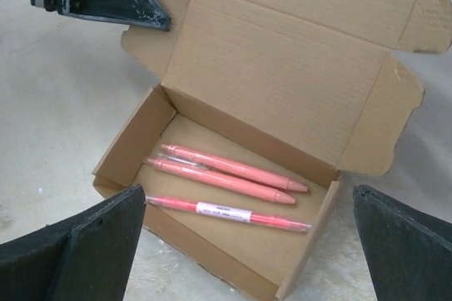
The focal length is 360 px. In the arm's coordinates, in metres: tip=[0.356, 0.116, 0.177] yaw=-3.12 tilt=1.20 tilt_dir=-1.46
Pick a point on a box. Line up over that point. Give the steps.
Box: at (287, 93)
Spot straight below the gripper: (294, 250)
Error right in the picture ≈ 0.009 m
Error up in the picture ≈ 0.101 m
Picture right, in the arm's axes = (cos(yaw), sin(yaw)) = (cos(-3.12), sin(-3.12)) = (-1.000, -0.022)
Picture up, in the arm's axes = (-sin(yaw), cos(yaw)) = (0.022, -1.000)
Move = error right × picture right + error up × picture up = 0.009 × (-1.000, -0.022) + 0.101 × (0.022, -1.000) = (-0.007, -0.101) m
Target = tip + move = (0.356, 0.116) + (-0.007, -0.101) = (0.349, 0.015) m
Distance to move = √((-0.007)² + (-0.101)²) = 0.101 m
Lined up already (within 0.02 m)? 0.101 ≥ 0.02, so no
